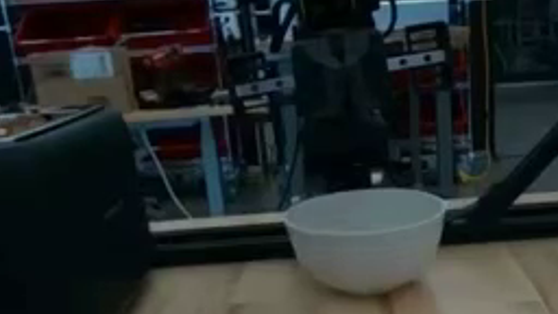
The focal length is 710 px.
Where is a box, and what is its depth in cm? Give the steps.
Location: (81, 77)
Edges: (33, 80), (129, 80)
Apparent size = 129 − 33 = 96 px
Actual size ≈ 36.1 cm
Distance from the camera = focal length × actual size ÷ apparent size = 710 × 36.1 ÷ 96 = 267.0 cm
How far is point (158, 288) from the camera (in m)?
0.701
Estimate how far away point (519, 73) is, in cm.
535.9
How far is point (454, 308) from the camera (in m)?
0.612
